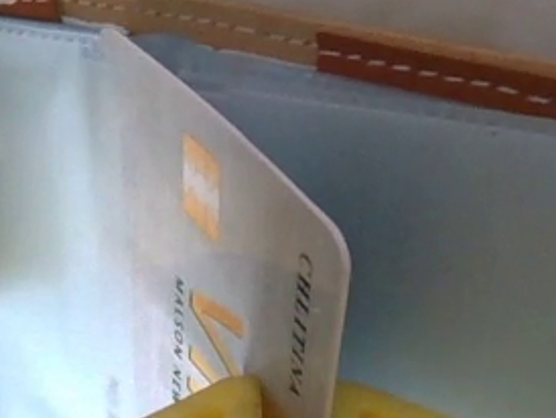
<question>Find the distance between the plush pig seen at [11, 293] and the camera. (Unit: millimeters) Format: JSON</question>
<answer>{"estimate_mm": null}</answer>
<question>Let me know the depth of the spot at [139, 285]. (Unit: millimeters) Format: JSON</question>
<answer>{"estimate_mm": 120}</answer>
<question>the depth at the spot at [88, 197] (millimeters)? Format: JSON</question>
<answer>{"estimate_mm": 121}</answer>
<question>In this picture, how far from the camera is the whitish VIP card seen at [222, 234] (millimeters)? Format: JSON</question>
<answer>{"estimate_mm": 96}</answer>
